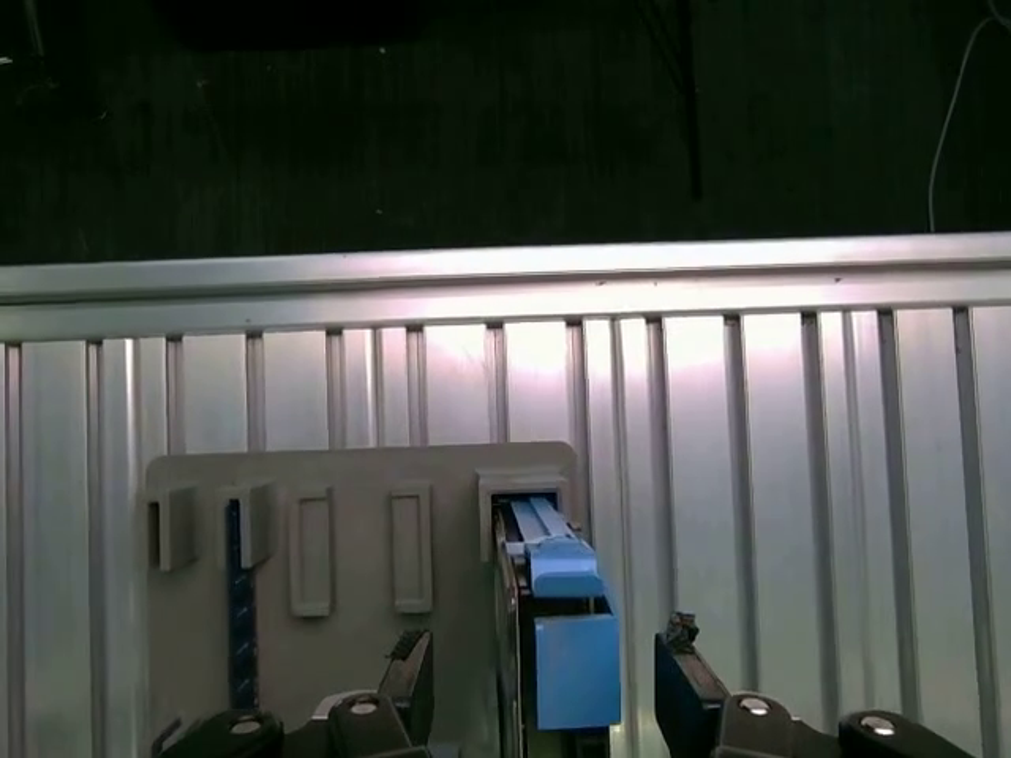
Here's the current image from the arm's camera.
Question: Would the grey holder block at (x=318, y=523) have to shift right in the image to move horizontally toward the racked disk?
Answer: yes

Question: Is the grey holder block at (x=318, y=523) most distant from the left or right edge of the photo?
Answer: right

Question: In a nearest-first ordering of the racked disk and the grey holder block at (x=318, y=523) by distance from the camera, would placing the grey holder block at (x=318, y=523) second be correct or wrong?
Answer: correct

